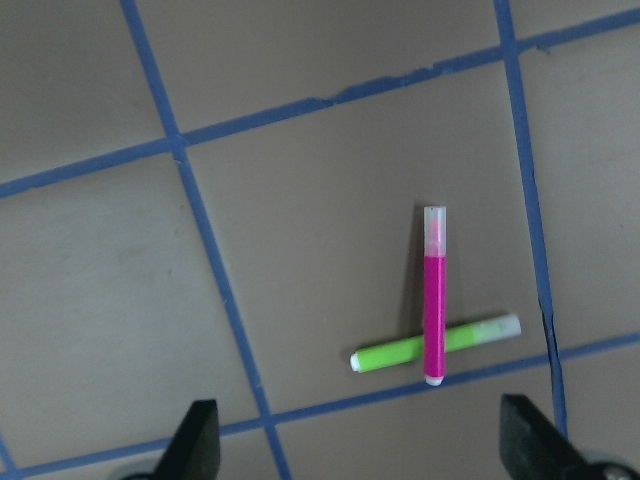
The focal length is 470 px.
Operator: Is the green pen at (503,327) sitting left or right of the fingertips?
Robot: right
Operator: Would the tool's pointing direction hit within 3cm of the pink pen at (434,300)?
Robot: no
Operator: Ignoring left-right and up-down, how far ahead of the fingers along the gripper's axis is the green pen at (503,327) in cm? A rough figure will do.
Robot: 19cm
